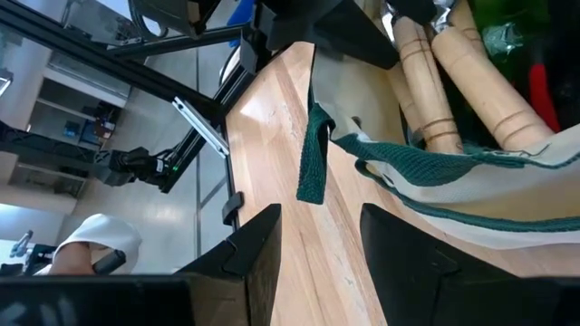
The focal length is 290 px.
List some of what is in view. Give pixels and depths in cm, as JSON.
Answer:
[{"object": "green loop handle", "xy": [315, 155], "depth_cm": 14.6}]

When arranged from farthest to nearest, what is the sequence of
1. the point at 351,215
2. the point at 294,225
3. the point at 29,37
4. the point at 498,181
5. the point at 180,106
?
the point at 180,106 > the point at 29,37 > the point at 294,225 > the point at 351,215 > the point at 498,181

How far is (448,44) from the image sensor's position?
151 mm

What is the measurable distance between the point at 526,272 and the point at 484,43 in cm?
14.3

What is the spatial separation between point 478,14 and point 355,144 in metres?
0.11

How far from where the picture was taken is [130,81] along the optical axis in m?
0.52

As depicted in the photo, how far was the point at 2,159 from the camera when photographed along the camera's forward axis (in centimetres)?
426.4

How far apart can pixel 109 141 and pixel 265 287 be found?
19.871 feet

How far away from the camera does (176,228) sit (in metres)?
2.83

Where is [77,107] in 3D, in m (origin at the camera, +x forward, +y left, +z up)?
(4.768, 3.502, 0.962)

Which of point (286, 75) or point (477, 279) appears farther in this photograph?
point (286, 75)

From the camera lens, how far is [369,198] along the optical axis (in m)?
0.29

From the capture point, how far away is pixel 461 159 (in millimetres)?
101

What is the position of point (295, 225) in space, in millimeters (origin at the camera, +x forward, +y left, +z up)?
(356, -6, -71)

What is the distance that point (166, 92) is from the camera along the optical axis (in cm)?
54.8

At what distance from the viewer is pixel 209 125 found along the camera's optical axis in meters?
0.57

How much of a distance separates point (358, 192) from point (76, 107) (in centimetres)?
580.7

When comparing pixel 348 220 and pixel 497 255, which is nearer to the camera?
pixel 497 255
